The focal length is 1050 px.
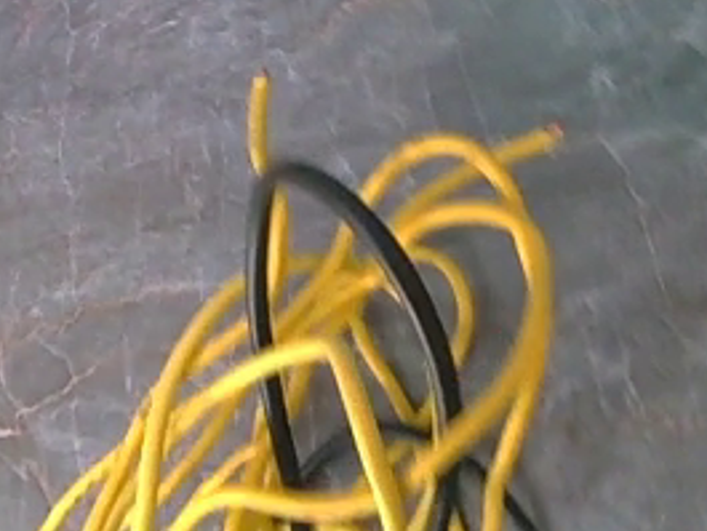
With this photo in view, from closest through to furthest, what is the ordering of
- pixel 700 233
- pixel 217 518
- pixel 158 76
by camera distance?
pixel 700 233
pixel 217 518
pixel 158 76

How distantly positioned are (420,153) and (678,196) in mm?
52

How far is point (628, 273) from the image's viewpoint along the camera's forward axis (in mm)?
180

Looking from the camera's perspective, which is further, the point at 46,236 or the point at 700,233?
the point at 46,236

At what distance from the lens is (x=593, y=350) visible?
7.10 inches

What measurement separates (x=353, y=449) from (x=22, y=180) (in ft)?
0.41

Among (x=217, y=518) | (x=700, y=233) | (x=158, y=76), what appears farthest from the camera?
(x=158, y=76)

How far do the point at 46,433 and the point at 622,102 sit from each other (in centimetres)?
15.0

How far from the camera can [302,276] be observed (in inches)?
8.28

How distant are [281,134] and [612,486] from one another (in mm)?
105

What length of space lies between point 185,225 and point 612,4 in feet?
0.35

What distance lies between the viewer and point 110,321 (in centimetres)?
24.6

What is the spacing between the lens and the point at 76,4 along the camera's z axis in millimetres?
278

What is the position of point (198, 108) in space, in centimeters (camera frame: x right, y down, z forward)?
(-3.5, -3.7, 24.6)

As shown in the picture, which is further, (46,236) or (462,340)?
(46,236)

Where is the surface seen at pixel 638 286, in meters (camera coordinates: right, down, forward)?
(0.050, 0.004, 0.178)

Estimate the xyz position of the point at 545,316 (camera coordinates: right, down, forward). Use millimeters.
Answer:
(33, 8, 175)

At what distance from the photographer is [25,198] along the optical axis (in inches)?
10.70

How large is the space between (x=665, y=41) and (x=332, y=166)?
0.243ft

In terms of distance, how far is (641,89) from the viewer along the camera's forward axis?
18.5cm

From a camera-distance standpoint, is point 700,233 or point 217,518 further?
point 217,518

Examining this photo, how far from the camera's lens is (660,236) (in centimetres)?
17.8

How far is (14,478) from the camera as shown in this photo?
251 millimetres
